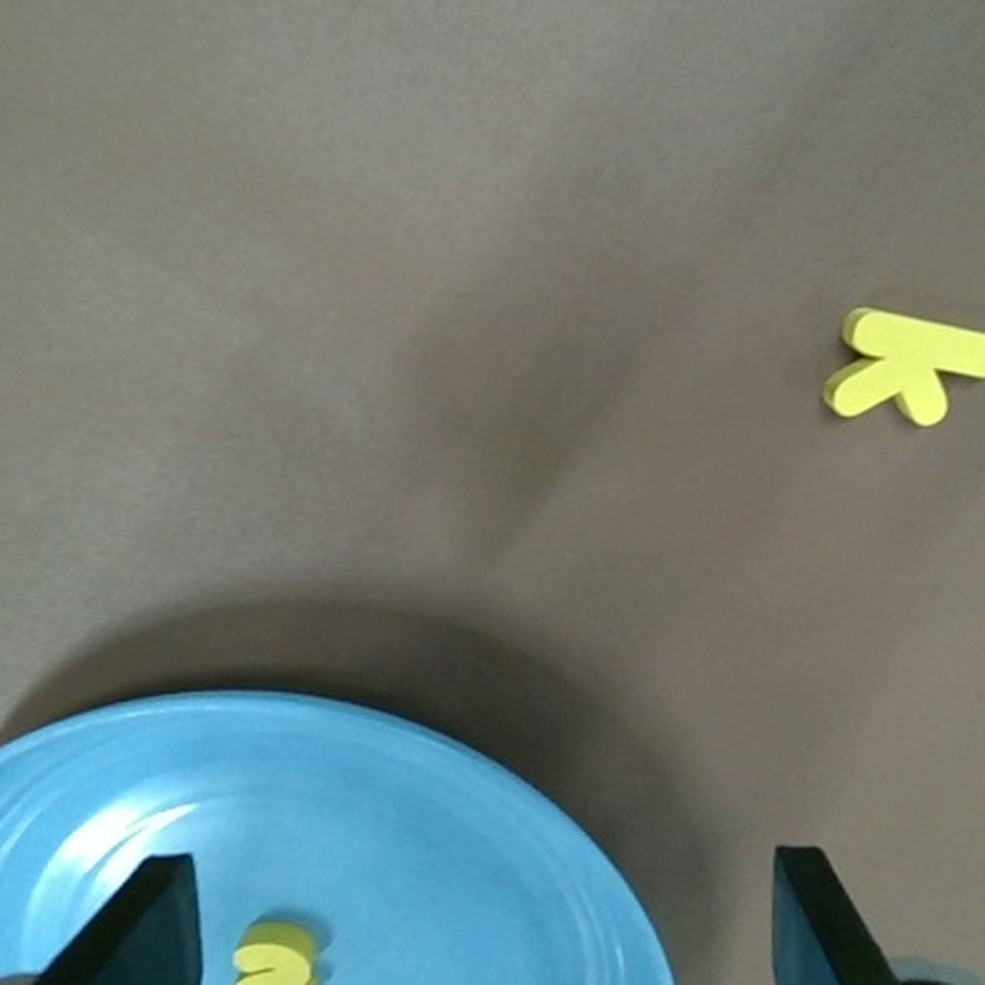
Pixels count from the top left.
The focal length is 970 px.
Q: side-to-side offset of the blue plate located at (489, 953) from fingertips
[cm]
A: left by 0.5 cm
Q: Determine the axial distance between the fingertips and the blue plate.
(1) 4.9 cm (2) 7.3 cm
A: (2)
